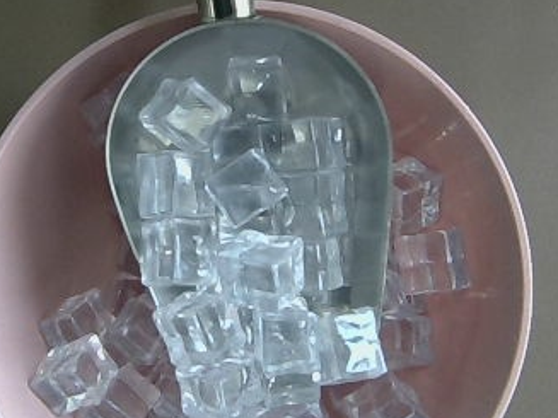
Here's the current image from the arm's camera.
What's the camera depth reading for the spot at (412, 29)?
About 37.3 cm
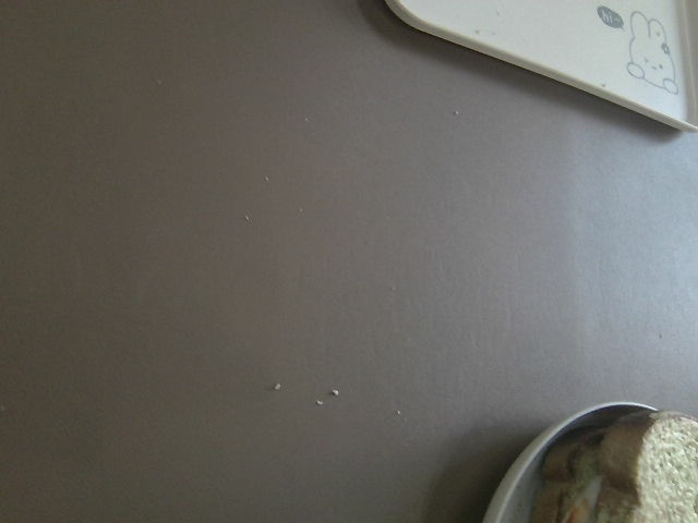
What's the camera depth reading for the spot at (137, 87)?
About 22.4 cm
